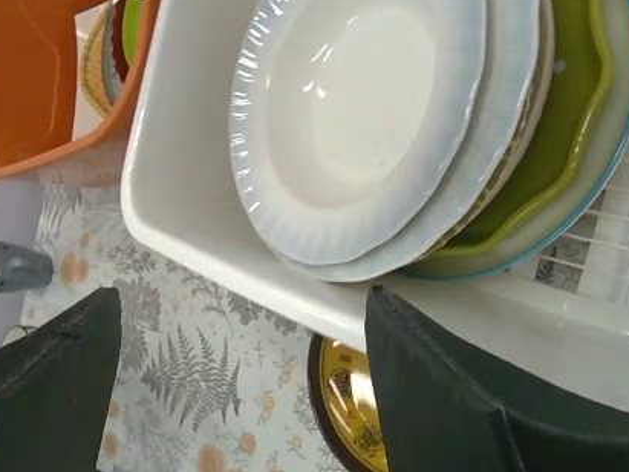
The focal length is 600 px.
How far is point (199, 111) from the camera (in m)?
0.414
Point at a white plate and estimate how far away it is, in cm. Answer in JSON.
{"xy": [358, 72], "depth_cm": 32.8}
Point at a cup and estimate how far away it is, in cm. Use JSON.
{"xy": [5, 267], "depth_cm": 77.4}
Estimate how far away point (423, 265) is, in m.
0.334
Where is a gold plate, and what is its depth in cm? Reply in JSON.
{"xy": [342, 391], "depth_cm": 44.8}
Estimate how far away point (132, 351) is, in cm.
66.5
